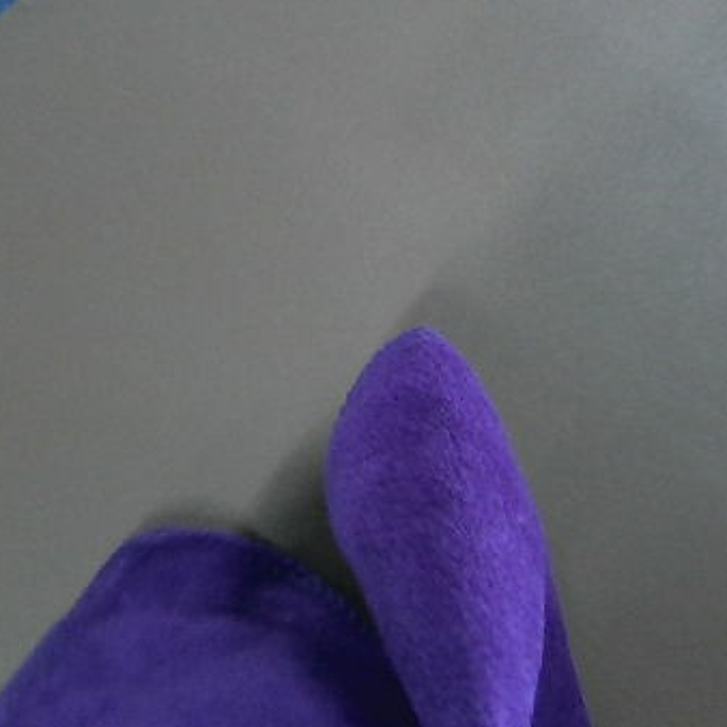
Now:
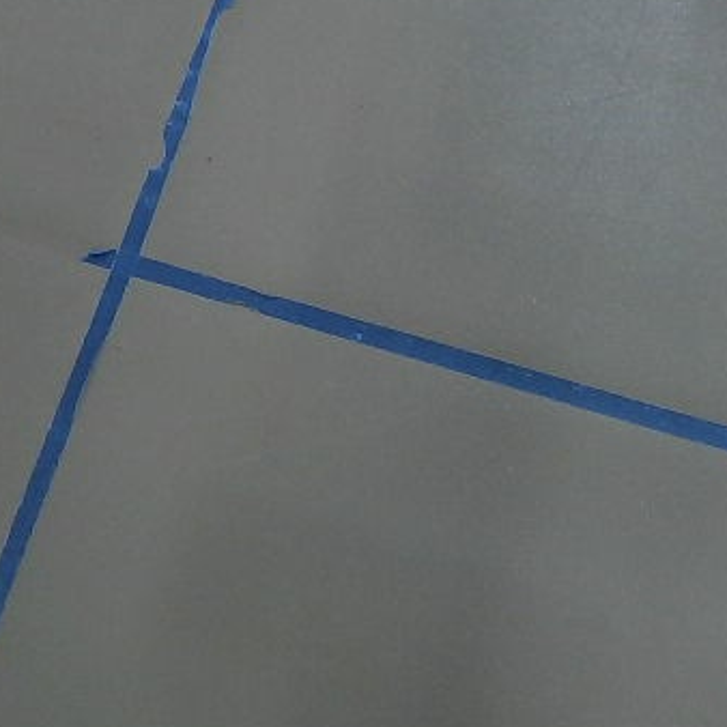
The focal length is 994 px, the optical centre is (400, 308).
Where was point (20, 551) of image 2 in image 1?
out of view
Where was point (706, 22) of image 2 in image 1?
out of view
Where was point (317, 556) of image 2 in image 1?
[515, 49]
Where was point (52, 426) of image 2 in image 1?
out of view
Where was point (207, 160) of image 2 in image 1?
out of view
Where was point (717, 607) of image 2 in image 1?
out of view
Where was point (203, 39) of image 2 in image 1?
out of view
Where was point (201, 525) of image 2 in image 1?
out of view
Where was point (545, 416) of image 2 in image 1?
out of view
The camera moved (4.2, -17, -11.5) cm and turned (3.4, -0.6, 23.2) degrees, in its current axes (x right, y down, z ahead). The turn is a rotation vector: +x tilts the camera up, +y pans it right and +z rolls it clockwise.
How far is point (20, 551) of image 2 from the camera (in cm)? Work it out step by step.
In image 1: out of view, so can't triangulate
Depth by eye ≈ 41.9 cm
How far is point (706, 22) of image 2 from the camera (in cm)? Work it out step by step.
In image 1: out of view, so can't triangulate
Depth by eye ≈ 45.1 cm
